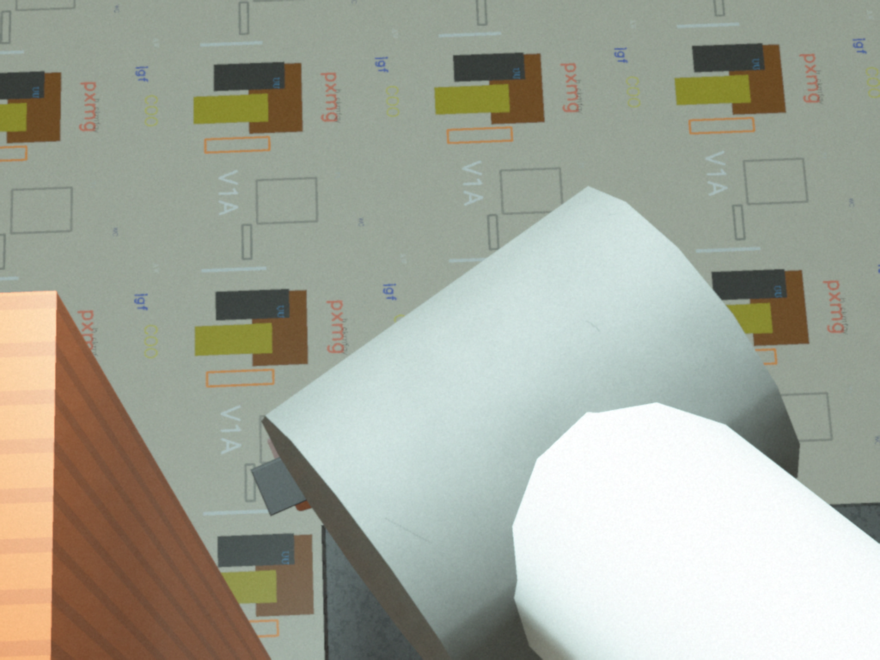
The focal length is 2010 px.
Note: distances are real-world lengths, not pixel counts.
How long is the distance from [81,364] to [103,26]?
4.441 ft

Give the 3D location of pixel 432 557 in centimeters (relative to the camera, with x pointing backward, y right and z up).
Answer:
(-44.9, -0.2, -5.1)

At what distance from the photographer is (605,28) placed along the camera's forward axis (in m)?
1.932

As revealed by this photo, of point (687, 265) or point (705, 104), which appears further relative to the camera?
point (705, 104)

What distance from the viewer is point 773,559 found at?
1.370 ft

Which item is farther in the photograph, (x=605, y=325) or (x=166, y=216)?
(x=166, y=216)

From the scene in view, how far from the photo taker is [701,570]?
421 mm

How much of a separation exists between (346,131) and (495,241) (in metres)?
0.178

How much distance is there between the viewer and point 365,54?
1.924 meters

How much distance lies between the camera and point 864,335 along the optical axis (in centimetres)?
183.9

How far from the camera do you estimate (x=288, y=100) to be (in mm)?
1911

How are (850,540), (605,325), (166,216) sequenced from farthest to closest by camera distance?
(166,216)
(605,325)
(850,540)

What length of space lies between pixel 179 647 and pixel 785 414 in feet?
1.430

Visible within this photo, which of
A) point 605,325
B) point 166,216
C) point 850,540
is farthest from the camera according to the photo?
point 166,216

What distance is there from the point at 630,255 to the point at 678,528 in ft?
0.238

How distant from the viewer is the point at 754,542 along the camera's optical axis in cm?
42.2

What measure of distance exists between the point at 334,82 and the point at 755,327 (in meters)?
0.461

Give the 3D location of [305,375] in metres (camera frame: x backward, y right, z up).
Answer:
(-1.830, -0.122, -0.041)

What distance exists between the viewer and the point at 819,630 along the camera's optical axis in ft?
1.324

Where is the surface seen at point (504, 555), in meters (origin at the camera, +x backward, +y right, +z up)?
(-0.453, 0.014, -0.051)

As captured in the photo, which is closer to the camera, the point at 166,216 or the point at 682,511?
the point at 682,511

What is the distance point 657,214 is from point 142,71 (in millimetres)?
509

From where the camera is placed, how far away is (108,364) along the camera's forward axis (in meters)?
1.833
